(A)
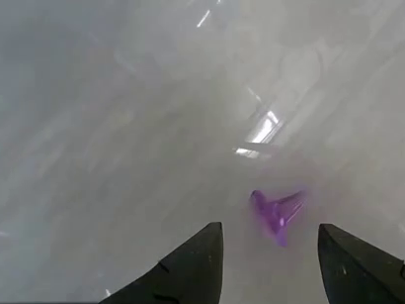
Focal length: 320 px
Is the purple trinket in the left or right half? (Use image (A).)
Right.

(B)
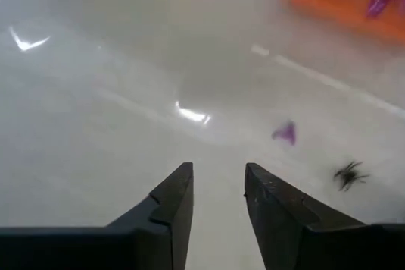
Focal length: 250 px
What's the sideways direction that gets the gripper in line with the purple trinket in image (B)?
Right.

